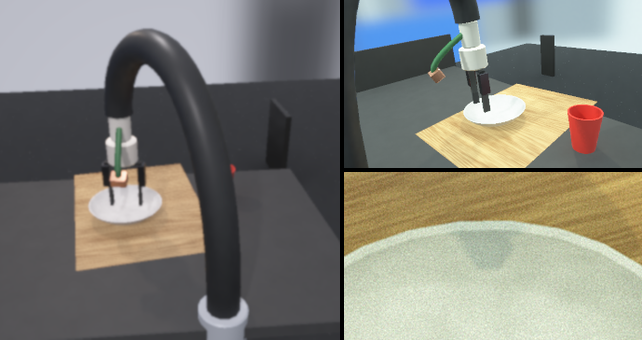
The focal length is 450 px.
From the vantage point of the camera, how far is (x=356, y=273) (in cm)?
15.4

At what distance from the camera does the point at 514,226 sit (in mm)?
144

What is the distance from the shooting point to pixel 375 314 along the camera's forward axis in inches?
7.17

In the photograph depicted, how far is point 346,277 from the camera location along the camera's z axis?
15.3cm

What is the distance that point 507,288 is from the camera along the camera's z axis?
0.618 ft

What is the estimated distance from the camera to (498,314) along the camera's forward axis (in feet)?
0.64
